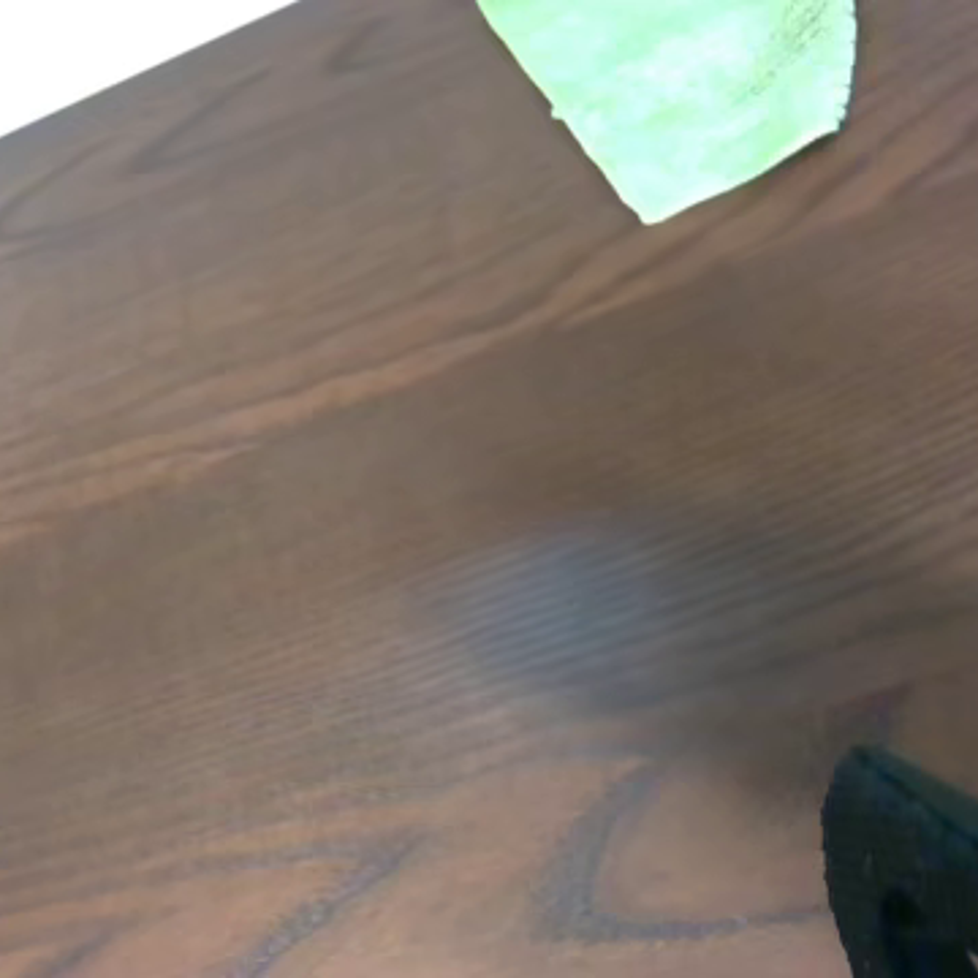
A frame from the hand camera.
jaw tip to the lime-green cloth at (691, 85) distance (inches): 16.3
